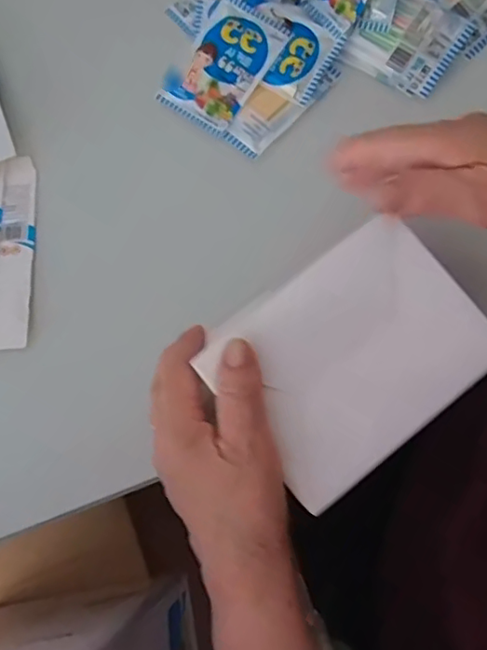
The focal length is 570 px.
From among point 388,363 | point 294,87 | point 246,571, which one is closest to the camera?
point 246,571

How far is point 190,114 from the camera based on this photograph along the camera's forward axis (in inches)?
17.70

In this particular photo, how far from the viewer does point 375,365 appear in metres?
0.31

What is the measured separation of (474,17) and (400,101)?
0.279ft

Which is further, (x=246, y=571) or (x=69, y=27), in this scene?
(x=69, y=27)

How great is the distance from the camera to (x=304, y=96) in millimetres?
441

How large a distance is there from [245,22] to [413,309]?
0.28m

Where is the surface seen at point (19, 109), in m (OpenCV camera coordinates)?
(-0.182, -0.175, 0.466)

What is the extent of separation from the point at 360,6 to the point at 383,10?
0.064ft

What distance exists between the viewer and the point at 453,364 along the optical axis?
309 mm

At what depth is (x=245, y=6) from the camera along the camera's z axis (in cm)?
45.5

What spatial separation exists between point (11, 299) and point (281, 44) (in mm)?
284

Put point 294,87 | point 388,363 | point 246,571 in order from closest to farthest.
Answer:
1. point 246,571
2. point 388,363
3. point 294,87

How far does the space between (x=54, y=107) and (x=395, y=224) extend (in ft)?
1.02

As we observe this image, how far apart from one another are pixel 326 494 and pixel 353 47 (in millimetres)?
343

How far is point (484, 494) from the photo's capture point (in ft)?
1.02

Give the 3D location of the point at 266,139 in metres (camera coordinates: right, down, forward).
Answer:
(0.018, -0.143, 0.439)

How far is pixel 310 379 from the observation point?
12.24 inches

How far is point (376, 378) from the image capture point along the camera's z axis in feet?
1.02

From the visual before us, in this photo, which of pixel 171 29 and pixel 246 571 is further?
pixel 171 29

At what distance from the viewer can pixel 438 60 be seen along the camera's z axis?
0.43 m

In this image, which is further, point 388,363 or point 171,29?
point 171,29

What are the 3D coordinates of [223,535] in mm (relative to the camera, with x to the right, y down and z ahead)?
(-9, 101, 276)
